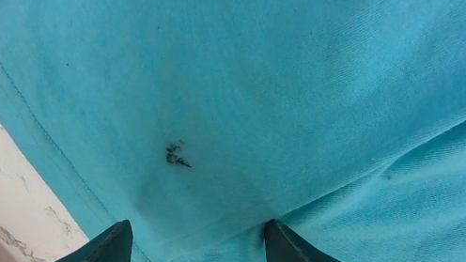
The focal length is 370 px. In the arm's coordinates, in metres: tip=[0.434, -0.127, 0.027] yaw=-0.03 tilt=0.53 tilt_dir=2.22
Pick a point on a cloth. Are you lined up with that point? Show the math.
Cloth: pixel (198, 98)
Where the gripper would land: (205, 214)
Error right in the picture ≈ -0.002 m
Error up in the picture ≈ 0.050 m
Picture right, in the arm's axes = (cos(yaw), sin(yaw)) = (cos(-0.03), sin(-0.03)) = (1.000, -0.030)
Picture up, in the arm's axes = (-sin(yaw), cos(yaw)) = (0.030, 1.000)
Move = error right × picture right + error up × picture up = -0.002 × (1.000, -0.030) + 0.050 × (0.030, 1.000) = (-0.001, 0.050) m
Goal = tip + move = (0.434, -0.127) + (-0.001, 0.050) = (0.433, -0.077) m
Distance to move = √((-0.001)² + 0.050²) = 0.050 m
Lined up (within 0.02 m)? 0.050 ≥ 0.02, so no
